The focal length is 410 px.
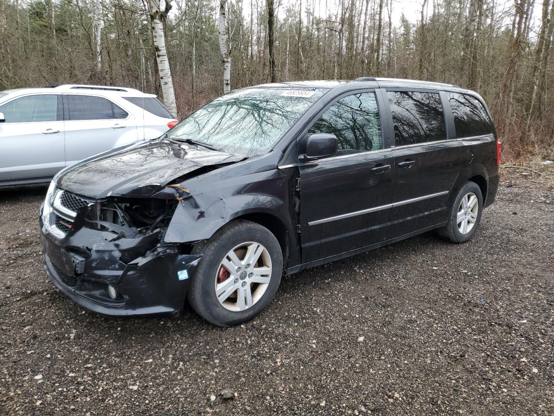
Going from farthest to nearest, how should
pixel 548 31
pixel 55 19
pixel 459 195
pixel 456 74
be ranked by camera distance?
pixel 55 19 > pixel 456 74 > pixel 548 31 > pixel 459 195

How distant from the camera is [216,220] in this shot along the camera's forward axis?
279cm

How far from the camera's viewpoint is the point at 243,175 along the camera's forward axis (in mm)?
3021

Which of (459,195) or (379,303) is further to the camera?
(459,195)

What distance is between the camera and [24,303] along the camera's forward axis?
3.31 meters

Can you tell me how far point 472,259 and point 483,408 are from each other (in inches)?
98.7

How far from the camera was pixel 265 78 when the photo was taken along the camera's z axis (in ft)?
51.2

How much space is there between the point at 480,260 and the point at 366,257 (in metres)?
1.27

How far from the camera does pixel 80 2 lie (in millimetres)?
23875

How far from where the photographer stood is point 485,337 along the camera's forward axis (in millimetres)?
3076

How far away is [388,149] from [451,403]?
7.39 ft

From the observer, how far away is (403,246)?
4.98 meters

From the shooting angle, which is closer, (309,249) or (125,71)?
(309,249)

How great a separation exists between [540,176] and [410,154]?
667 cm

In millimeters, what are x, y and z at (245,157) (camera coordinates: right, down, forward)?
(-244, -387, 3176)

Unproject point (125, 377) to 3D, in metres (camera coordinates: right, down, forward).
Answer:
(-0.93, 1.03, 2.53)

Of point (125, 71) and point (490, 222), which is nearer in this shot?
point (490, 222)

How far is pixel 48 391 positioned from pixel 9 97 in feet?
17.9

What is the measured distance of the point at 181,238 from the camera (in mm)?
2650

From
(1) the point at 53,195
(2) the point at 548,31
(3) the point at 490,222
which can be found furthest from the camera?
(2) the point at 548,31

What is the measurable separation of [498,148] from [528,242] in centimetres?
123

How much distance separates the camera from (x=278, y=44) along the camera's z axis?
24484 millimetres

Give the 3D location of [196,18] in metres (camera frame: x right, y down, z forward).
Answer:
(-4.79, -11.20, 24.55)
